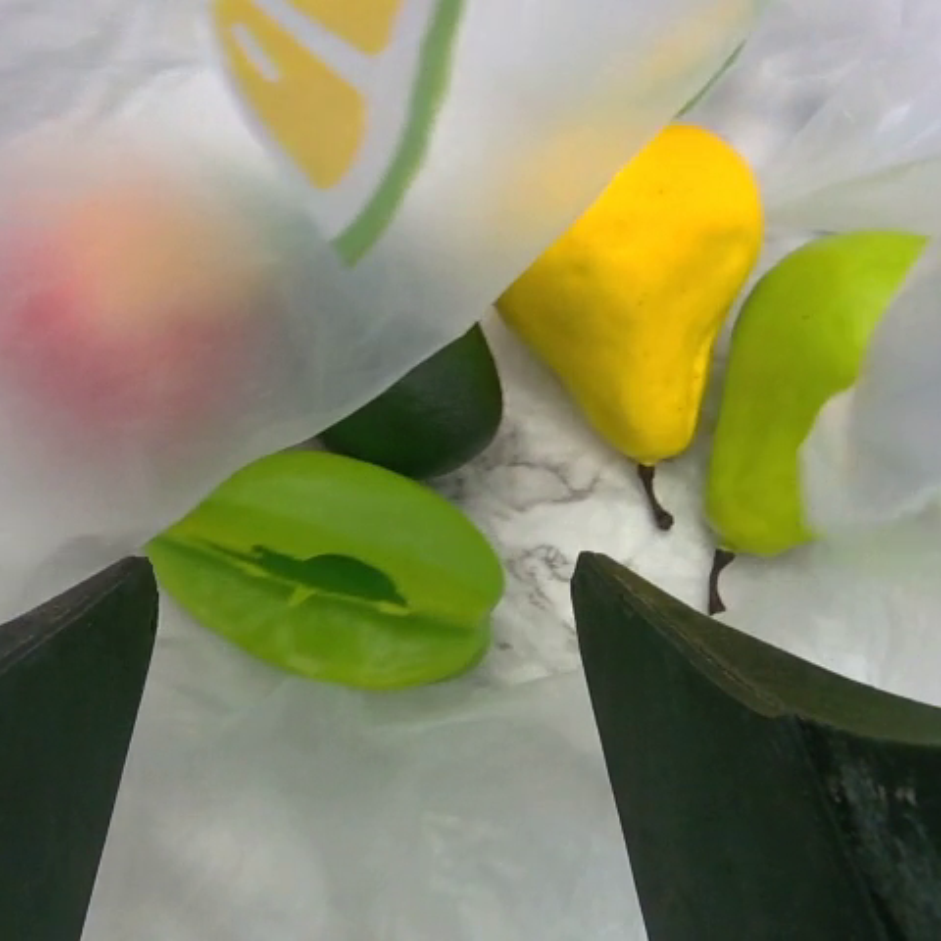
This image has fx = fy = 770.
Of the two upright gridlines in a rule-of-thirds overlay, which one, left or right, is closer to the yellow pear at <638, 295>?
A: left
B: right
B

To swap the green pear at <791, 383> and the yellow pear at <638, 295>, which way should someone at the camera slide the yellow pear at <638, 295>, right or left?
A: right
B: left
A

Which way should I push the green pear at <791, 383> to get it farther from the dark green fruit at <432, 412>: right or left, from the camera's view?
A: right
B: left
A

